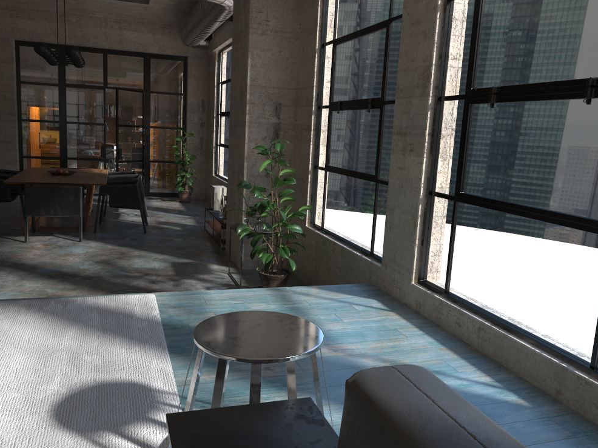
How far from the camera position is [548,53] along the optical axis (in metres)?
2.66

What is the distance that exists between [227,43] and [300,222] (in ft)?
17.3

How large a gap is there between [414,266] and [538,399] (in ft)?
4.52

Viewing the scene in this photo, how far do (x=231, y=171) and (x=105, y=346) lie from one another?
4.15 meters

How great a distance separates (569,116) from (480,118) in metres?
0.66

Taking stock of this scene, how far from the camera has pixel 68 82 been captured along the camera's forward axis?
11277 mm

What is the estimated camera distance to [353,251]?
15.3 ft

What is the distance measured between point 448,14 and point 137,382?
2849 mm

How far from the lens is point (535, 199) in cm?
274

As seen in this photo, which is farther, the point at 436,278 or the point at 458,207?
the point at 436,278

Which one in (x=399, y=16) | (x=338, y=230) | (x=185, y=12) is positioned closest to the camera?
(x=399, y=16)

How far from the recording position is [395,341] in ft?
10.2

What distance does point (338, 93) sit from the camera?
5.17m

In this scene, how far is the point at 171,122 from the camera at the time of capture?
12.1 meters

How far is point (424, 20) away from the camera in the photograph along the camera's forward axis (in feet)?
11.8

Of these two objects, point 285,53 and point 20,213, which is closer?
point 285,53

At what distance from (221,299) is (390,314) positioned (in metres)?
1.16

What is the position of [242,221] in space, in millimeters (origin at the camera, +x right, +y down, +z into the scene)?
(-654, -28, 6212)

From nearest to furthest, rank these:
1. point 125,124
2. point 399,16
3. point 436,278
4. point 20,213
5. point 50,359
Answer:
point 50,359 < point 436,278 < point 399,16 < point 20,213 < point 125,124

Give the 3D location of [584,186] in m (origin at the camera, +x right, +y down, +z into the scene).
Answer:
(1.31, -0.17, 2.45)

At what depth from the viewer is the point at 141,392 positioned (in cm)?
235

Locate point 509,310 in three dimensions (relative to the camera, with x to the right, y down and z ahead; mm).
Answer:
(1148, 473, 2921)

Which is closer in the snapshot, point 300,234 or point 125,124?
point 300,234
